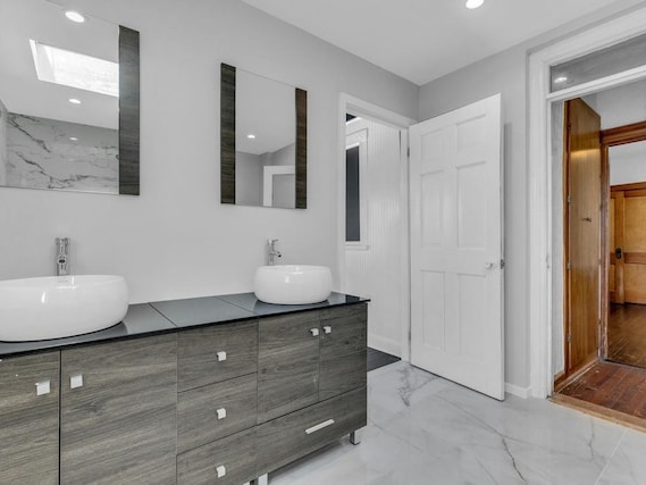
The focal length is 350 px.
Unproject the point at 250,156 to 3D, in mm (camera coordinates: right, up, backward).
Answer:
(-437, 518, -2072)

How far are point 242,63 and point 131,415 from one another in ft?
6.16

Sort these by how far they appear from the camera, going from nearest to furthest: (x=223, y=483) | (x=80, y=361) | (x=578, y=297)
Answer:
(x=80, y=361) < (x=223, y=483) < (x=578, y=297)

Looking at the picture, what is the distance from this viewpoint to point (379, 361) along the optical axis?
3.19m

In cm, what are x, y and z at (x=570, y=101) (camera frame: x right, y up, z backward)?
(200, 114, -280)

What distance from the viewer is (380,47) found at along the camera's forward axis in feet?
8.34

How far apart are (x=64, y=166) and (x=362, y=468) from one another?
78.2 inches

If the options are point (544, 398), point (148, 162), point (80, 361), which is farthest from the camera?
point (544, 398)

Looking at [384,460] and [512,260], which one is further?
[512,260]

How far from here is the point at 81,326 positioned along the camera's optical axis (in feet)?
3.82

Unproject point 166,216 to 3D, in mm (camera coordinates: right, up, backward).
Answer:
(-805, 135, -1771)

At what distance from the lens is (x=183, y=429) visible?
4.39 feet

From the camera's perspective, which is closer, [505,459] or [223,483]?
[223,483]

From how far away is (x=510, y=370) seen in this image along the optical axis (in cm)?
258

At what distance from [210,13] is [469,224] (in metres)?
2.20

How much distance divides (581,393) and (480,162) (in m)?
1.86

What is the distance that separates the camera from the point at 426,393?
8.39ft

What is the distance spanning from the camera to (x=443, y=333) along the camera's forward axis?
9.32 ft

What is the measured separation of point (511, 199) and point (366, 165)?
1.46 meters

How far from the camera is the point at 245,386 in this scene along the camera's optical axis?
1494 mm

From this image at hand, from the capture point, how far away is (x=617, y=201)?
5.76m

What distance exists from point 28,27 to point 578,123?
3.72m

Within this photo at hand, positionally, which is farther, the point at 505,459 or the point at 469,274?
the point at 469,274
